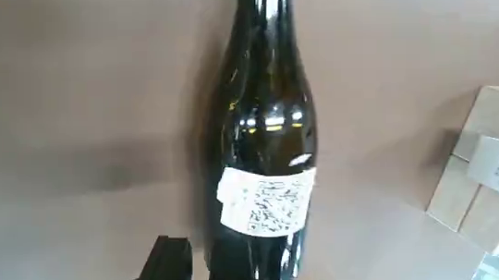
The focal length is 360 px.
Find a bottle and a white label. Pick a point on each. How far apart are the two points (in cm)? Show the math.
Bottle: at (261, 141), depth: about 22.8 cm
White label: at (263, 206), depth: about 23.9 cm
Difference across the image: about 4.3 cm
Depth difference = 23.9 - 22.8 = 1.1 cm
Total distance = sqrt(difference across the image^2 + depth difference^2) = sqrt(4.3^2 + 1.1^2) = 4.4 cm
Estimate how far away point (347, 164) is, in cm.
39.8
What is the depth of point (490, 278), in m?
2.122
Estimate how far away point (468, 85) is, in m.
0.443
